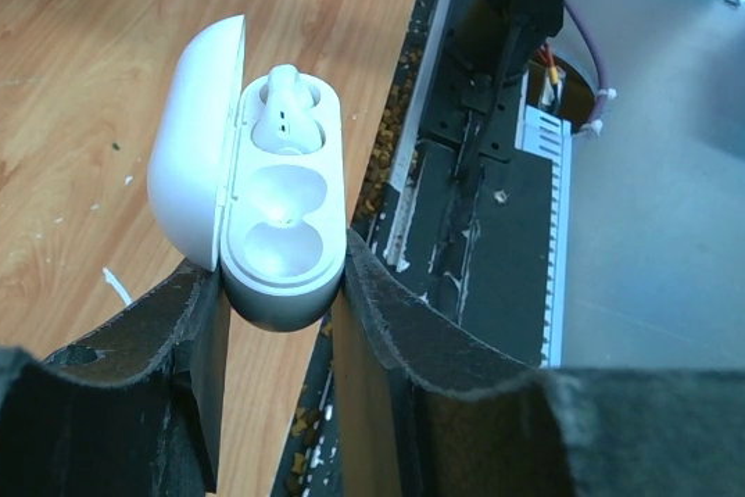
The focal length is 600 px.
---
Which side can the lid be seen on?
left

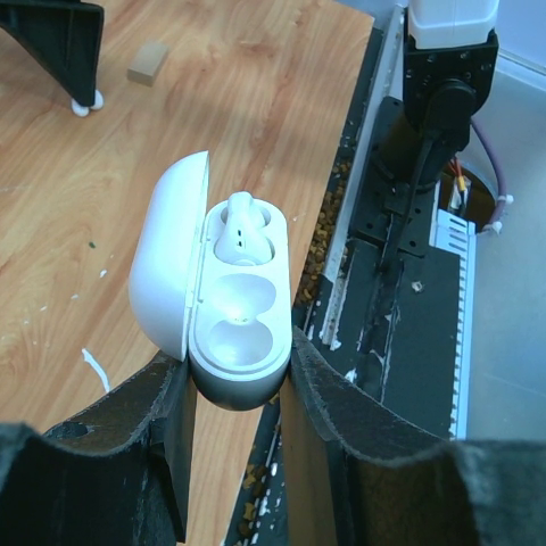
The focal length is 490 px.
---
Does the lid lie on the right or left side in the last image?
left

